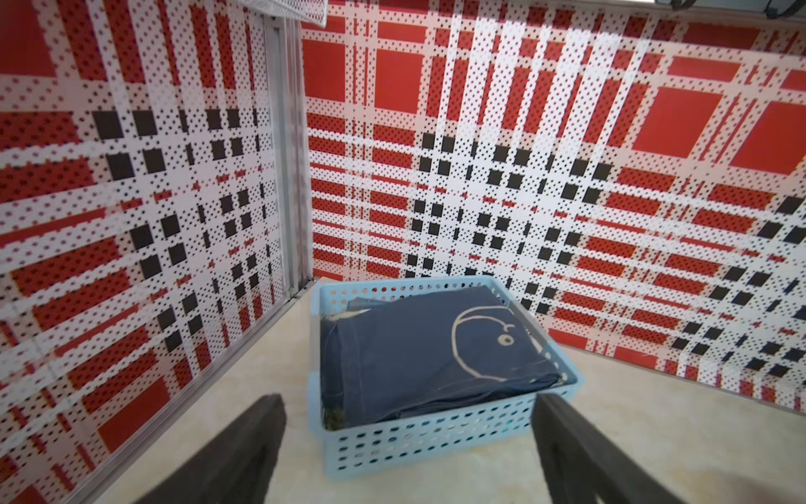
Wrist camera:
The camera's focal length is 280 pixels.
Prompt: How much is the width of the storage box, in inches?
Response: 11.5 inches.

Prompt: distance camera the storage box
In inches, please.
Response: 10.0 inches.

